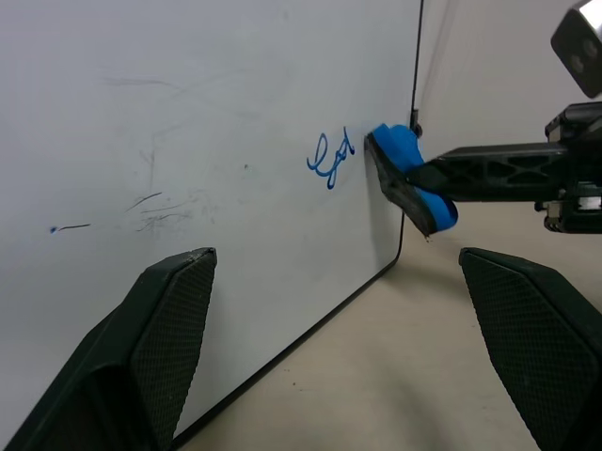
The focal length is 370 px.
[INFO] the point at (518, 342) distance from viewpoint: 7.7 centimetres
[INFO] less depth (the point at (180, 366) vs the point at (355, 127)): the point at (180, 366)
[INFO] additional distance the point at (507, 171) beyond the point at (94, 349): 12.8 centimetres
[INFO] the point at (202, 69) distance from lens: 11.3 centimetres
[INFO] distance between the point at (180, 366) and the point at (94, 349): 2.1 centimetres
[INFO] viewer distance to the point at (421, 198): 20.7 centimetres
